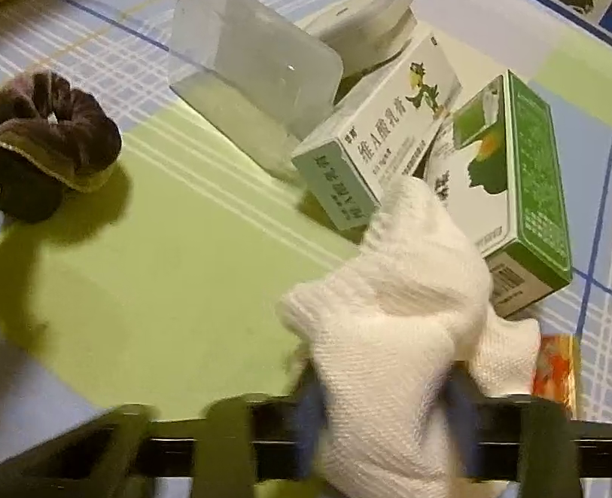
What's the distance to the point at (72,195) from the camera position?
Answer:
I'd estimate 21.2 centimetres.
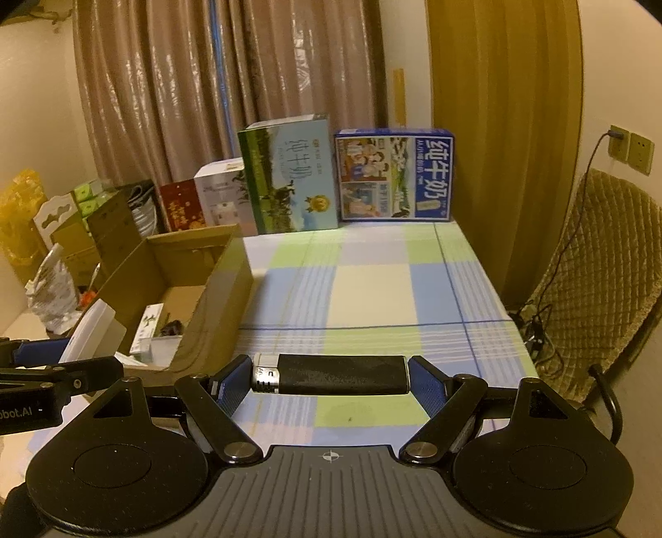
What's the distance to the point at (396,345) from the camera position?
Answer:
I'd estimate 44.3 centimetres.
